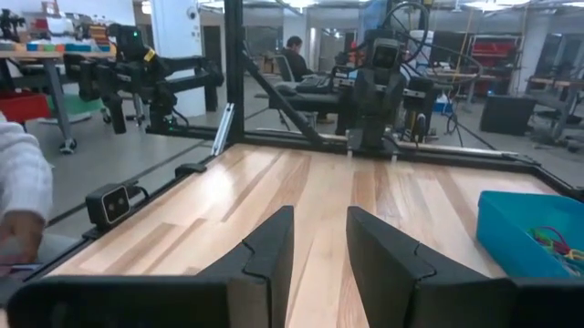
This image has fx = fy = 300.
In order to align with the teal bin at pixel (x=530, y=256), should the arm translate left or right? right
How far does the arm still need to advance before the fingertips are even with the teal bin at pixel (x=530, y=256)? [cm] A rough figure will do. approx. 16 centimetres
